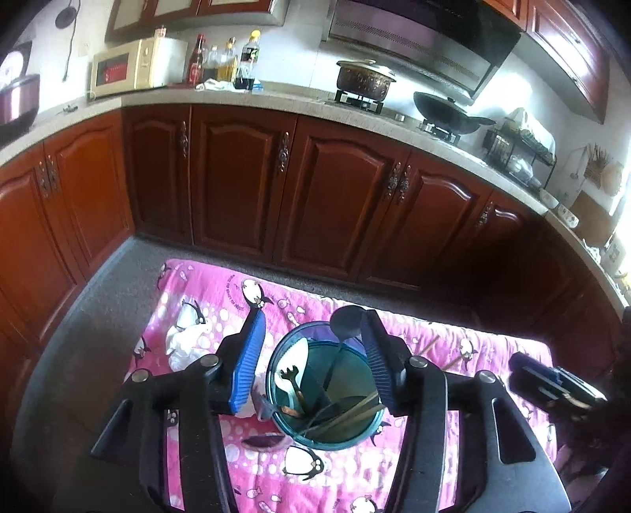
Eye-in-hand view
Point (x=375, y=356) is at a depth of 9.6 cm.
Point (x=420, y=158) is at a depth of 74.5 cm.
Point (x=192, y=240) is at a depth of 108.3 cm.
